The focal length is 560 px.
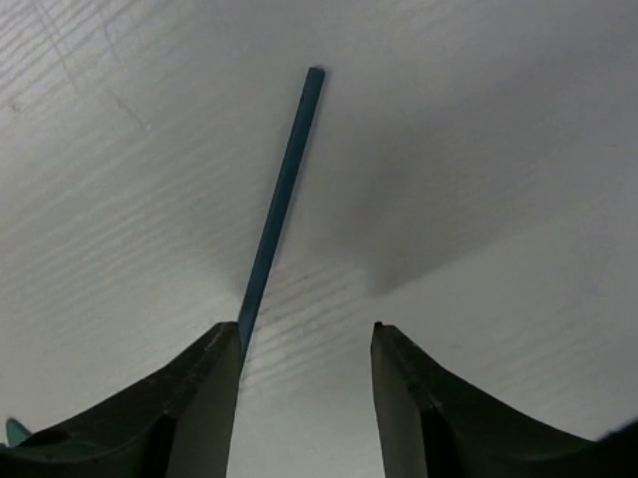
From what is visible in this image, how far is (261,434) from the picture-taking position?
181 mm

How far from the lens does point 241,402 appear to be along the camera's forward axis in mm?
176

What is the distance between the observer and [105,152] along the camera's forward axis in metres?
0.141

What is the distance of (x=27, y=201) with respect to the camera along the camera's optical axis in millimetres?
146

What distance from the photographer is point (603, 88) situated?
138 millimetres

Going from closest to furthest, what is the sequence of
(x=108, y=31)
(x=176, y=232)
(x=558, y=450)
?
(x=558, y=450), (x=108, y=31), (x=176, y=232)

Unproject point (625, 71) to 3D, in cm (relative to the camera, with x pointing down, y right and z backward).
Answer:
(-4.0, 7.4, -13.6)

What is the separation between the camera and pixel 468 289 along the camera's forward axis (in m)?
0.160

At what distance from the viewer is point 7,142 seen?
0.140 metres

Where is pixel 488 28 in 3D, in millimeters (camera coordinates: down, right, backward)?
(-49, 39, -132)

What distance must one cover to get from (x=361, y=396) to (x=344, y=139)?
8.3 cm

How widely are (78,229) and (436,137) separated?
0.098m

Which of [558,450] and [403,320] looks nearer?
[558,450]

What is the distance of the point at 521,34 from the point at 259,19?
0.200ft

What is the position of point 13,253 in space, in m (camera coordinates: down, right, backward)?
(0.004, -0.085, -0.152)

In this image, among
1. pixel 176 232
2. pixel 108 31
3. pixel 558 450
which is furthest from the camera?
pixel 176 232

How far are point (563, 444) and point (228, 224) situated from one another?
0.101m

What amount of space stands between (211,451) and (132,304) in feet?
0.204

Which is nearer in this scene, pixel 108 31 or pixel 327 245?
pixel 108 31

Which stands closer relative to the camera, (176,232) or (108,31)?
(108,31)

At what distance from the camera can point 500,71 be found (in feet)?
0.445

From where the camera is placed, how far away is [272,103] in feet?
0.451

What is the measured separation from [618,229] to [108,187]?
138mm
